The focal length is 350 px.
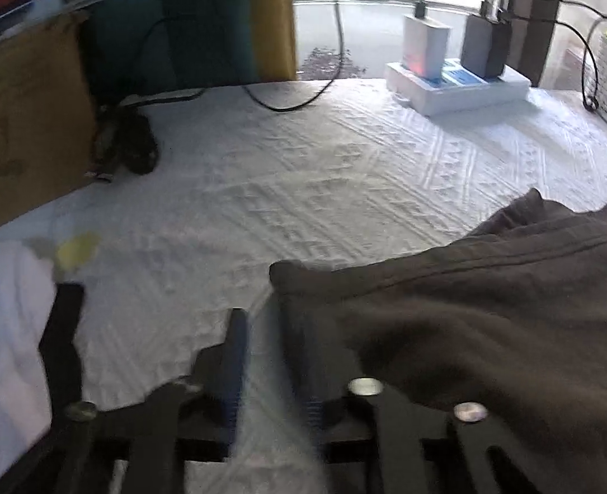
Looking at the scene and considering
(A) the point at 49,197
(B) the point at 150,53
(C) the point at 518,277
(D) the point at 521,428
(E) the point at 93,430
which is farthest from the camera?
(B) the point at 150,53

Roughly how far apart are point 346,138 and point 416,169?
6.1cm

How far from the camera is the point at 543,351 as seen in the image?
0.460ft

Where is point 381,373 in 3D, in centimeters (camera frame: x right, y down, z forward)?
(3.4, 5.5, 14.0)

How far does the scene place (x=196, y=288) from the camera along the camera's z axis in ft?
0.578

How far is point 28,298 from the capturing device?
0.127 metres

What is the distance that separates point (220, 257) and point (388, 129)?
18.1 centimetres

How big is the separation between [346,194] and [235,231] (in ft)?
0.248

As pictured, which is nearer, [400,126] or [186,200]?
[186,200]

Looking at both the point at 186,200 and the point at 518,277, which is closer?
the point at 518,277

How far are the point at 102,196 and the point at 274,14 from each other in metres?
0.218

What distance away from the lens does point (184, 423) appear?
0.067 meters

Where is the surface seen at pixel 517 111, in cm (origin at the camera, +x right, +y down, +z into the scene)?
(24.6, -14.8, 31.2)

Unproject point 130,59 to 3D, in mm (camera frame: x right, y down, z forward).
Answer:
(-167, -184, 269)

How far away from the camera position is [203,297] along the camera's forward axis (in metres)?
0.173

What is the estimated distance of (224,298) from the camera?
173 mm

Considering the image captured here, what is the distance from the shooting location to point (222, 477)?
118 mm

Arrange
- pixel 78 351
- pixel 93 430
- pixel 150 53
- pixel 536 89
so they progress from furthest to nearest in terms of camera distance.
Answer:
pixel 536 89
pixel 150 53
pixel 78 351
pixel 93 430

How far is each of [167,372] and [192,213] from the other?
0.103 meters

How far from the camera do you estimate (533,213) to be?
0.661ft

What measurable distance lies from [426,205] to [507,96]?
0.229 meters

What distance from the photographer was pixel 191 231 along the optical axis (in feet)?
0.657

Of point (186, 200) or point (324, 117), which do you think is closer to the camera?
point (186, 200)
